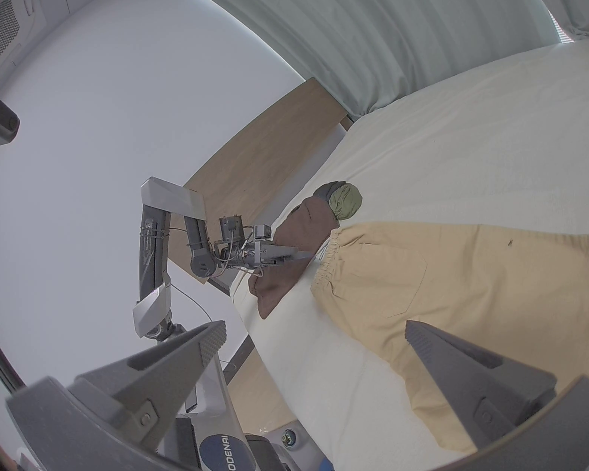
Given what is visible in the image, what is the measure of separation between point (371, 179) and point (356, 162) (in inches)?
8.39

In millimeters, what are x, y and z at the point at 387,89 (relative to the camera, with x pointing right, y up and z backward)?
(574, 927, -944)

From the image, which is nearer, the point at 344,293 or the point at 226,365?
the point at 344,293

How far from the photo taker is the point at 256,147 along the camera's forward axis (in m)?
1.039

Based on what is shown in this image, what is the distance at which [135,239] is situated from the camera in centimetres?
86.0

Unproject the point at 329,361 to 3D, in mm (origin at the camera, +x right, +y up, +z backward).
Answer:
(57, -222, -304)

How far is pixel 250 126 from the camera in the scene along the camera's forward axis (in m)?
1.023

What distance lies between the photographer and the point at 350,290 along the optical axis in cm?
32.7

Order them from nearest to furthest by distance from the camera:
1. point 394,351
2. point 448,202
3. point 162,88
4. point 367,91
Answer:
point 394,351
point 448,202
point 162,88
point 367,91

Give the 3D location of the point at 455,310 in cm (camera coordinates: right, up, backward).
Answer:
(19.7, -9.7, -18.5)

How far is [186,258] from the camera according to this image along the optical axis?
904 millimetres

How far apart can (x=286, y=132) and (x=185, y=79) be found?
0.732 metres

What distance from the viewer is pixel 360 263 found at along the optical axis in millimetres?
362

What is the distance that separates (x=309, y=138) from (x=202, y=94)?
0.732 m

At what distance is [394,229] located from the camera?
327mm

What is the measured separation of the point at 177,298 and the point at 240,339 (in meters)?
0.446

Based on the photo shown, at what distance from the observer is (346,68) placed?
989 millimetres

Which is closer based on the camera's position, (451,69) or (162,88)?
(451,69)

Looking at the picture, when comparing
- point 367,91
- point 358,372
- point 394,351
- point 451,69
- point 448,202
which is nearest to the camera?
point 394,351

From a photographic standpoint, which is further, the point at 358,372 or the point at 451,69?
the point at 451,69

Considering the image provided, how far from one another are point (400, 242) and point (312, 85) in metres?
1.389

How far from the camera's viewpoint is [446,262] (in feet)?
0.722

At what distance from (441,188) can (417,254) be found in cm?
18.8
